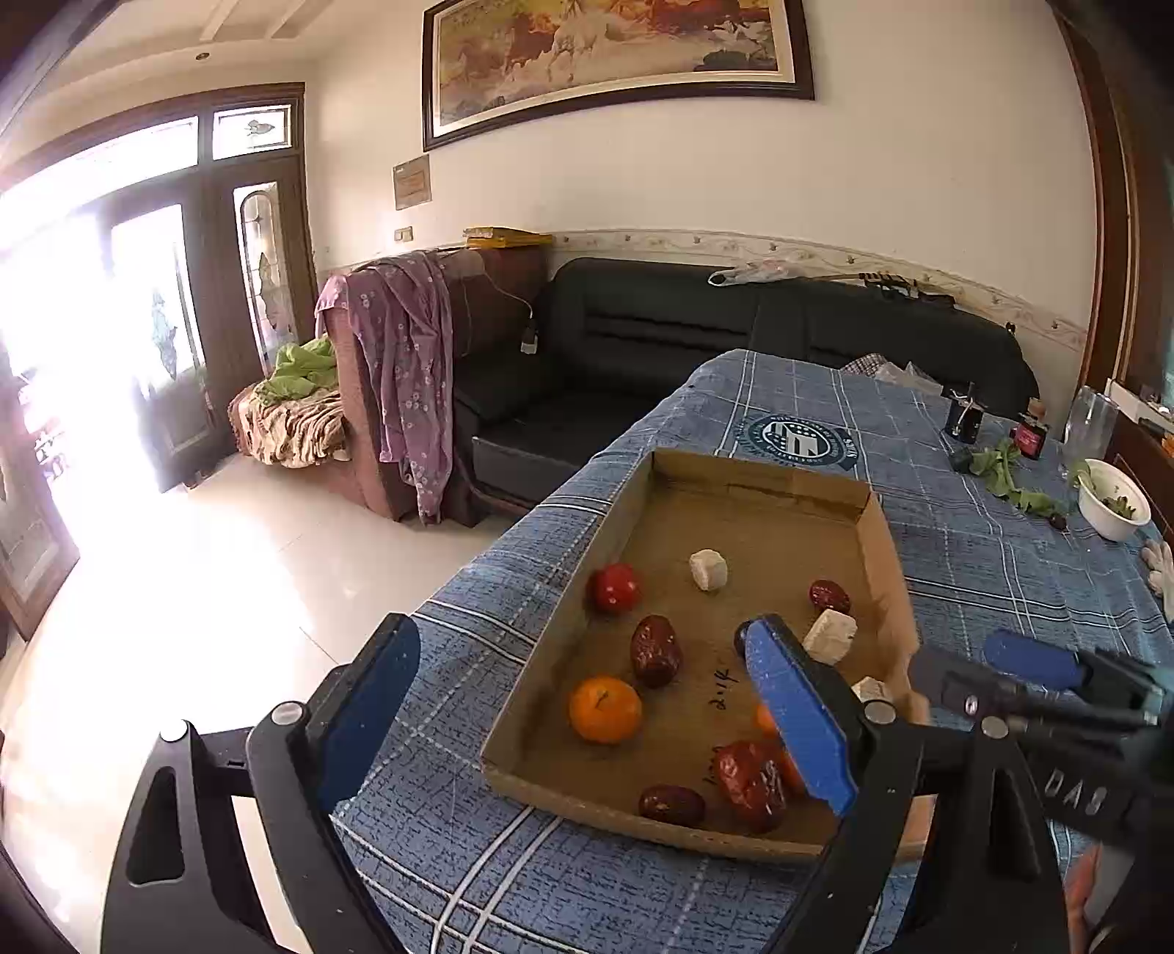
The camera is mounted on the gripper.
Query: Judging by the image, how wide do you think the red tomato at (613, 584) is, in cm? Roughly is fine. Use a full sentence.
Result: In reality, the red tomato at (613, 584) is 3cm wide.
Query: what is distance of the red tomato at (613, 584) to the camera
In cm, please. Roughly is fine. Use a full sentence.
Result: Relative to the camera, the red tomato at (613, 584) sits at a depth of 27cm.
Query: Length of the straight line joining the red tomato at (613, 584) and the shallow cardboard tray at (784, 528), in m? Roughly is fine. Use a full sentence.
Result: Measured in 3D, the distance from the red tomato at (613, 584) to the shallow cardboard tray at (784, 528) is 0.17m.
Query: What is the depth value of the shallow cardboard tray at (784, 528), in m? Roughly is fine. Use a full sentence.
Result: The z-distance from the camera to the shallow cardboard tray at (784, 528) is 0.35m.
